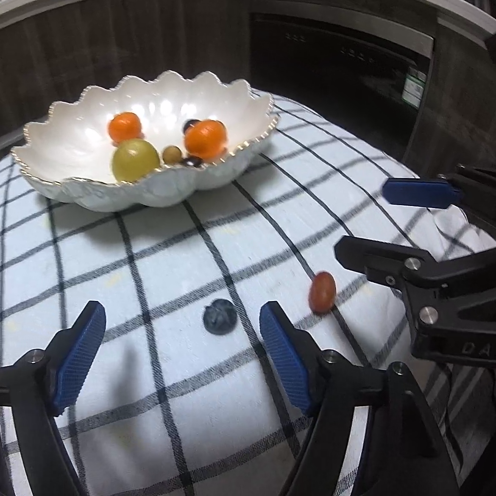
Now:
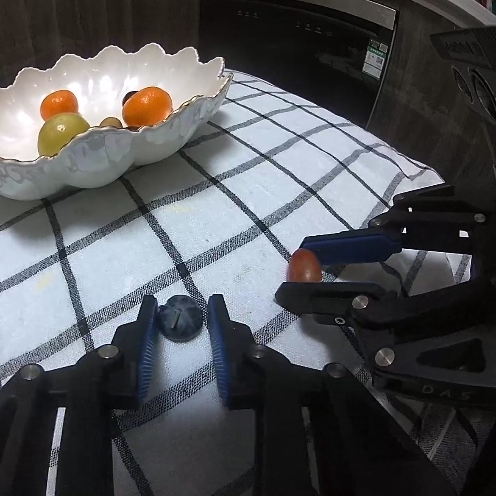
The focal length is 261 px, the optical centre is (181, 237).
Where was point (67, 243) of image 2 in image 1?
[135, 250]
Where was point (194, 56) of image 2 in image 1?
[247, 89]
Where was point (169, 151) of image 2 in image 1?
[224, 182]
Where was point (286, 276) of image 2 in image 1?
[309, 292]
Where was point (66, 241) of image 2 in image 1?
[134, 248]
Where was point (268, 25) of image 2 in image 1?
[314, 49]
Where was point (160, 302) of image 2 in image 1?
[207, 303]
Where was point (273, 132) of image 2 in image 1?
[313, 164]
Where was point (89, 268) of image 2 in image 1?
[153, 272]
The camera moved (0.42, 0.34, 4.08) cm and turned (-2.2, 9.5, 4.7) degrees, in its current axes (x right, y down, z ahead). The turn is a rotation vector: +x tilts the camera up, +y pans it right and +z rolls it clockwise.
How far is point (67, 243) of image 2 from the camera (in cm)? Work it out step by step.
In image 1: (135, 250)
Lens distortion: too large to triangulate
Depth ~ 15.9 cm
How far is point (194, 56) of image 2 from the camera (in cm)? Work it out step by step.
In image 1: (247, 89)
Lens distortion: too large to triangulate
Depth ~ 24.0 cm
